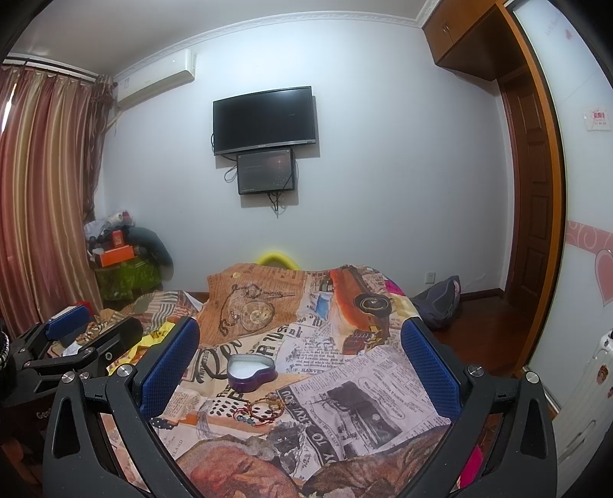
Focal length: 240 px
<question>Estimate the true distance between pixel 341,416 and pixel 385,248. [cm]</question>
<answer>150.2cm</answer>
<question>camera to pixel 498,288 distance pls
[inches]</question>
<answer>64.2in</answer>
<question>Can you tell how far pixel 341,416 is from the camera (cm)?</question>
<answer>30.0cm</answer>
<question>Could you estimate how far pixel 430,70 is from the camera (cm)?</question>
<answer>125.4cm</answer>
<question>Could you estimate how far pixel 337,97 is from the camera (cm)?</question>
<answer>141.0cm</answer>
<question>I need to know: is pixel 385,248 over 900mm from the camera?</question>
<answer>Yes</answer>
